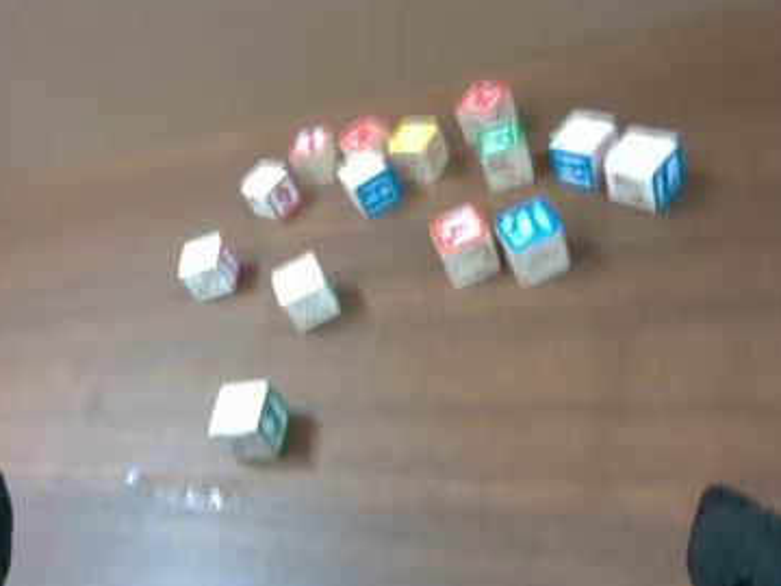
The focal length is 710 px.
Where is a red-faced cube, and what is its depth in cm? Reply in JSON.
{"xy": [267, 185], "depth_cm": 54.1}
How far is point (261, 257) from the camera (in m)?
0.529
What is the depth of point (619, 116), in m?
0.481
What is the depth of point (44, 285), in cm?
63.1
